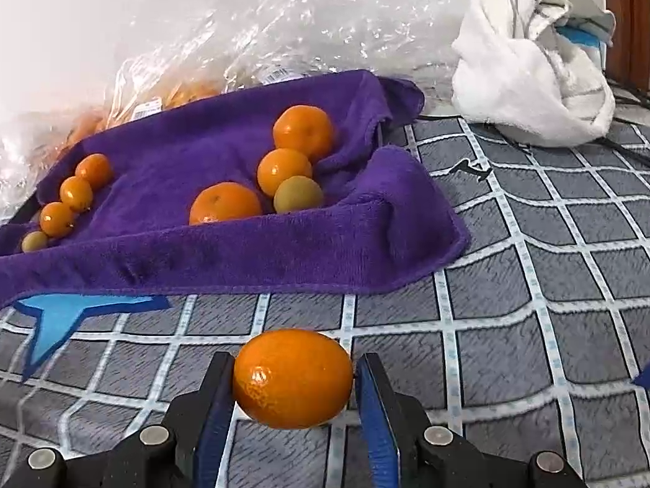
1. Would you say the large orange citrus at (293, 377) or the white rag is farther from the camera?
the white rag
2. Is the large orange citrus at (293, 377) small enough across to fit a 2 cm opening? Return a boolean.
false
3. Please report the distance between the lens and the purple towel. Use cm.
16.3 cm
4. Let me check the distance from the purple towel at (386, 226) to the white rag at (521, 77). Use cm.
15.3 cm
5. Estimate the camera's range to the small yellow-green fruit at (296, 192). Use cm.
20.3 cm
